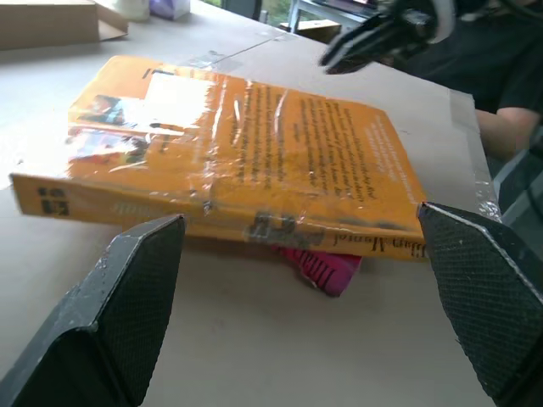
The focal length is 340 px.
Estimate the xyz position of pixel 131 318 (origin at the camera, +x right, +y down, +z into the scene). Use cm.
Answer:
(-2.8, 2.3, 6.6)

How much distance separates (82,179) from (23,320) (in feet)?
0.207

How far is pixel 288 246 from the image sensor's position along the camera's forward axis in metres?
0.174

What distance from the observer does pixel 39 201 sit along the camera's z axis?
0.153 metres

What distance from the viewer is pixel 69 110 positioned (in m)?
0.189

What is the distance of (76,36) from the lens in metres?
0.386

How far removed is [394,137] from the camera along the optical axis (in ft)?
0.838

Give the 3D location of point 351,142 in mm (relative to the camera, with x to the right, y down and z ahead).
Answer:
(56, -44, 237)

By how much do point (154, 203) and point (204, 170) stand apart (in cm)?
3.4

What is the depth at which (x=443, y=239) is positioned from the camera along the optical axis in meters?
0.086

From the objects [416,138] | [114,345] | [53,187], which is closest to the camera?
[114,345]

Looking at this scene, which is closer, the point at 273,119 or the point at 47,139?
the point at 47,139

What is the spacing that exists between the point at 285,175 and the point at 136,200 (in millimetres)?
81

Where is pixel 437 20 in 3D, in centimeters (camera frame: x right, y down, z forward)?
(12.9, -14.3, 25.7)

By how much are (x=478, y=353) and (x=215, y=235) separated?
120mm

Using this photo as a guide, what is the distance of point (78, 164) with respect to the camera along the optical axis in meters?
0.157

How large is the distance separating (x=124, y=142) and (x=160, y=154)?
0.021 metres

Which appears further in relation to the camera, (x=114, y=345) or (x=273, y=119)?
(x=273, y=119)

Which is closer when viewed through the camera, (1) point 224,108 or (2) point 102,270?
(2) point 102,270

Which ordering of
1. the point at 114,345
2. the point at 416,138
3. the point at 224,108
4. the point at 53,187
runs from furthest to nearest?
the point at 416,138
the point at 224,108
the point at 53,187
the point at 114,345

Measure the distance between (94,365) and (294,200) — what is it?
131 millimetres

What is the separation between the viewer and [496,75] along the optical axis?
78.2 centimetres

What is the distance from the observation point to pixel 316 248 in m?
0.176
